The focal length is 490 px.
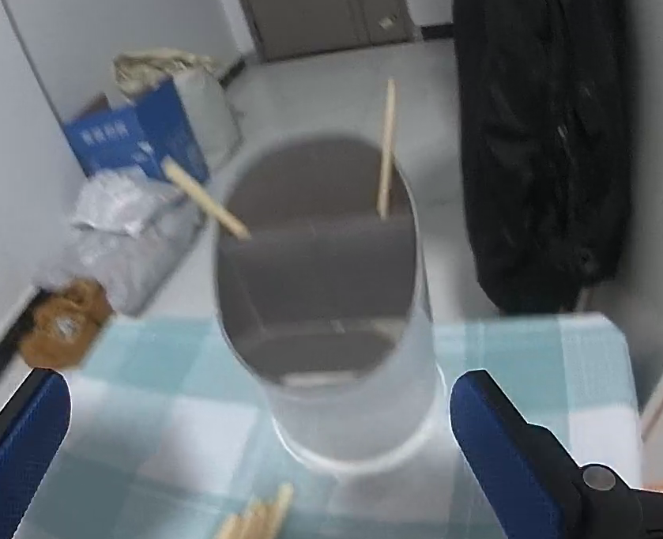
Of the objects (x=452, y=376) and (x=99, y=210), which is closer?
(x=452, y=376)

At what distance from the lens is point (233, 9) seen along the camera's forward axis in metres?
2.217

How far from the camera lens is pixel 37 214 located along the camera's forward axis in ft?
3.765

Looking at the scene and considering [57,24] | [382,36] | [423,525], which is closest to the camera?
[423,525]

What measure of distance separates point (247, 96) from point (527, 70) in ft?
6.363

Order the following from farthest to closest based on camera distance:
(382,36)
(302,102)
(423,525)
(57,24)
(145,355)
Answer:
(382,36) > (302,102) > (57,24) > (145,355) > (423,525)

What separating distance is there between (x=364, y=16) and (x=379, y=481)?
2.352m

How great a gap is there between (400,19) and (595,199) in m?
2.127

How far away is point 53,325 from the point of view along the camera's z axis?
0.963m

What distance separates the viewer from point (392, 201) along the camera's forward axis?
0.802 feet

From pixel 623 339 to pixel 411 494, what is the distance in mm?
186

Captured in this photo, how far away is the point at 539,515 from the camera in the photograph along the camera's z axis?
0.070 meters

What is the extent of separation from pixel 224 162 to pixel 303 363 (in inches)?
57.73

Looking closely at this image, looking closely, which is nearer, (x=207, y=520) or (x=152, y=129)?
(x=207, y=520)

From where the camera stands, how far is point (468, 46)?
1.391 ft

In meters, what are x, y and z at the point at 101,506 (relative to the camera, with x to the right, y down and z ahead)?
(-0.156, 0.173, 0.288)

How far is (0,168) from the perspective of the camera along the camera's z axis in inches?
40.00

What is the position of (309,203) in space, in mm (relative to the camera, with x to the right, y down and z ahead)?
(-12, -37, 270)

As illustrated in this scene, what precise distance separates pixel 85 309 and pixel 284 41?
1.897 m

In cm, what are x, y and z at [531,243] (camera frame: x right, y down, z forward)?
(18.7, -2.1, 42.7)

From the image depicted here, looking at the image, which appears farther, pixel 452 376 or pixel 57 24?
pixel 57 24

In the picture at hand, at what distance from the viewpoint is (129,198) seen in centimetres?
119.1

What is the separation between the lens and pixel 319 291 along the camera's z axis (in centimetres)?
26.6
